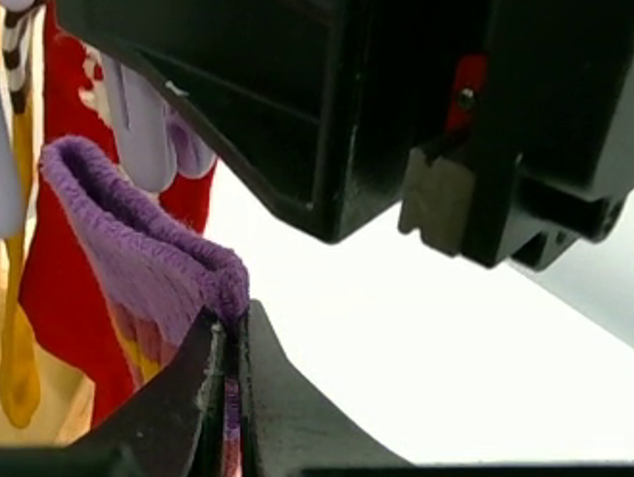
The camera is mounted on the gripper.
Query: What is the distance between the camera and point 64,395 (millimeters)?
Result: Approximately 491 mm.
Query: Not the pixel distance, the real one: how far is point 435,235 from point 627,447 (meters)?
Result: roughly 0.606 m
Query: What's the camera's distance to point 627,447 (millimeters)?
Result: 610 mm or so.
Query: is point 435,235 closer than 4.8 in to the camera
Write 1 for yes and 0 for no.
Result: 1
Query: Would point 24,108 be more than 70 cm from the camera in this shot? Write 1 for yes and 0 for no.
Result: 0
